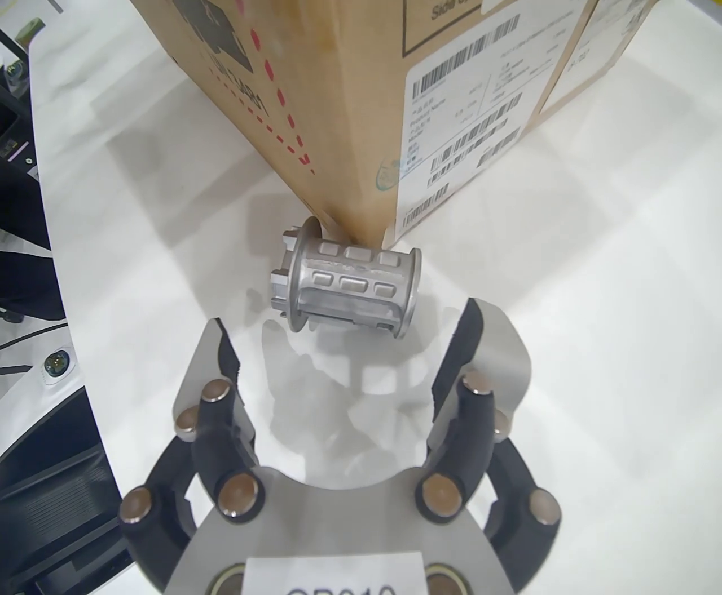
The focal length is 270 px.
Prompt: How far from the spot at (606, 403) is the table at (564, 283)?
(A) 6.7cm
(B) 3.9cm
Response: (A) 6.7cm

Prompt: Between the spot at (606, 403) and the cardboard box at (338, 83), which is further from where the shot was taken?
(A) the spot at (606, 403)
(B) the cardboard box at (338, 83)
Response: (A) the spot at (606, 403)

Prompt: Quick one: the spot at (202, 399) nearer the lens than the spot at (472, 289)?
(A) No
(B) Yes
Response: (B) Yes

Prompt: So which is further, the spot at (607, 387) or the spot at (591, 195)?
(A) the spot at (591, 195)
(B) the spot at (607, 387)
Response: (A) the spot at (591, 195)

